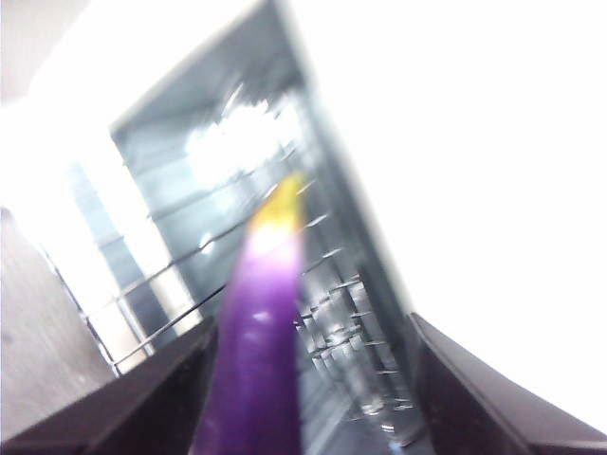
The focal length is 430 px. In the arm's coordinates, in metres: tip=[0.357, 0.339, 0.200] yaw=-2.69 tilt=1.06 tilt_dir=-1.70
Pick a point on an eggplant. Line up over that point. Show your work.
Eggplant: pixel (254, 352)
Going straight down, the gripper lands at: (87, 375)
Offset right in the picture ≈ 0.023 m
Offset up in the picture ≈ 0.002 m
Picture right, in the arm's axes = (cos(yaw), sin(yaw)) = (cos(-2.69), sin(-2.69)) = (-0.900, -0.436)
Picture up, in the arm's axes = (-sin(yaw), cos(yaw)) = (0.436, -0.900)
Move = offset right * picture right + offset up * picture up = 0.023 * (-0.900, -0.436) + 0.002 * (0.436, -0.900) = (-0.020, -0.012) m
Target = tip + move = (0.357, 0.339) + (-0.020, -0.012) = (0.337, 0.327) m
Length of the move = sqrt((-0.020)^2 + (-0.012)^2) = 0.023 m
Lined up to begin with (within 0.02 m)? 0.023 >= 0.02, so no
